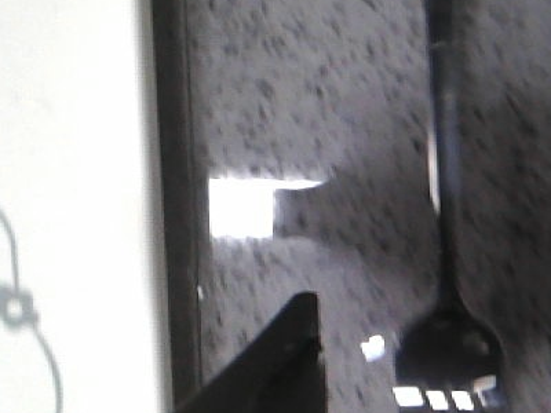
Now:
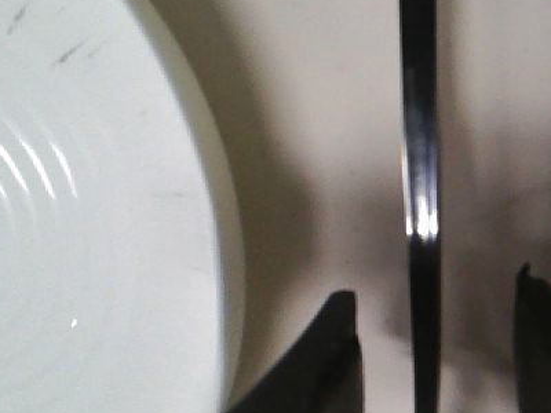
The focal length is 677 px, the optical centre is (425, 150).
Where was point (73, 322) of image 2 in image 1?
out of view
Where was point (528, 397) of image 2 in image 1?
on the gripper
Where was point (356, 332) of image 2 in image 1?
on the gripper
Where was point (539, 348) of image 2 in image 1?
on the gripper
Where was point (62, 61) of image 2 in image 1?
out of view
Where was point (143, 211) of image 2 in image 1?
out of view
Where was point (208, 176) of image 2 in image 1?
out of view
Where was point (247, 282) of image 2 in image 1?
out of view
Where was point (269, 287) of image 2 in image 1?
out of view
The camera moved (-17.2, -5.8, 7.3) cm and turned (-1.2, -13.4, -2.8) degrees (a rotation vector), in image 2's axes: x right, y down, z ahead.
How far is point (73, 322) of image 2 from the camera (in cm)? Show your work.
Same point in image 1: out of view, so can't triangulate
Depth by eye ≈ 16.4 cm
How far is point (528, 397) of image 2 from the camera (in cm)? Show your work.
Same point in image 1: it moves with the camera, so can't triangulate
Depth by eye ≈ 10.3 cm
